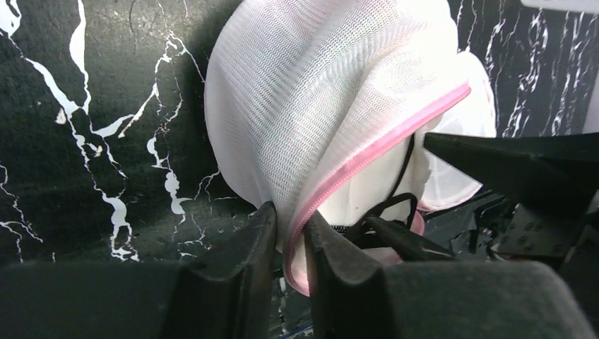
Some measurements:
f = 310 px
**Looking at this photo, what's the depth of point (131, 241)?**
7.3 inches

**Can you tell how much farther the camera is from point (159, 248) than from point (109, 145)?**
1.1 inches

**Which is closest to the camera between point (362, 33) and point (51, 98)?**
Point (362, 33)

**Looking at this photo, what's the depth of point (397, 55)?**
4.9 inches

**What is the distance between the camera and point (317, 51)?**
5.0 inches

